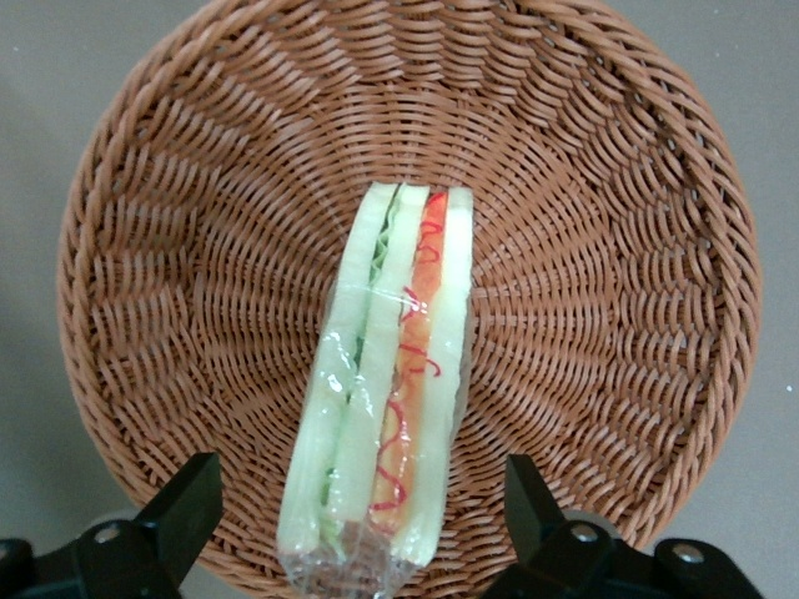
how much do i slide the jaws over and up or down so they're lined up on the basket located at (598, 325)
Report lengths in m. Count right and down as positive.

[0.110, -0.030]

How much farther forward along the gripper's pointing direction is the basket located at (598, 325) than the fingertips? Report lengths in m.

0.082

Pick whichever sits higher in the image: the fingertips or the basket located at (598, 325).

the basket located at (598, 325)

